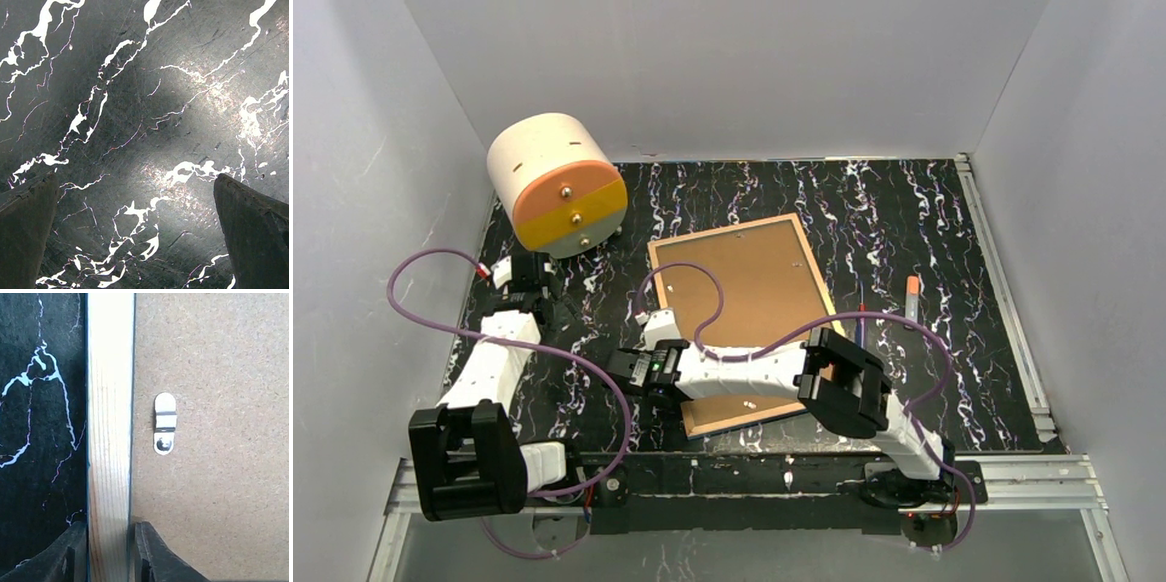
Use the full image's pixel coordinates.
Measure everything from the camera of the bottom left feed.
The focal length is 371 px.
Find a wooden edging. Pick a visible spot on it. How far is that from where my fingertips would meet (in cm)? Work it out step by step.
Where the fingertips would meet: at (109, 530), depth ~ 14.9 cm
Wooden edging: at (110, 406), depth ~ 13.6 cm
Forward = object depth - fingertip depth = 13.6 - 14.9 = -1.3 cm
Right of the fingertips ~ 0.1 cm
Down from the fingertips ~ -4.7 cm
Total distance = sqrt(forward**2 + right**2 + down**2) = sqrt((-1.3)**2 + 0.1**2 + (-4.7)**2) = 4.9 cm
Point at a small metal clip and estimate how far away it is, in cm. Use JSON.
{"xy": [165, 434], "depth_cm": 14.6}
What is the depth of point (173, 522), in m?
0.159
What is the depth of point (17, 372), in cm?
13.7
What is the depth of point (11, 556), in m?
0.159
